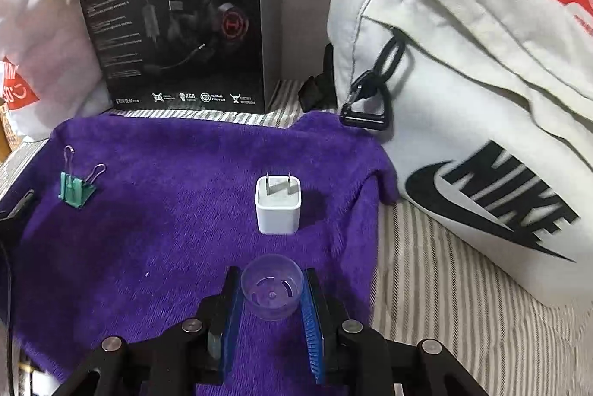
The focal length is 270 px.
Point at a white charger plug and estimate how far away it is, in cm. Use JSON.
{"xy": [278, 205], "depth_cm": 15.5}
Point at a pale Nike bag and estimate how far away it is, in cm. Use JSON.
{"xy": [483, 121], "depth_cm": 10.4}
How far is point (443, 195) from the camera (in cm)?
14.7
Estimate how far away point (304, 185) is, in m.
0.19
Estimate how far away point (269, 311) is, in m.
0.12
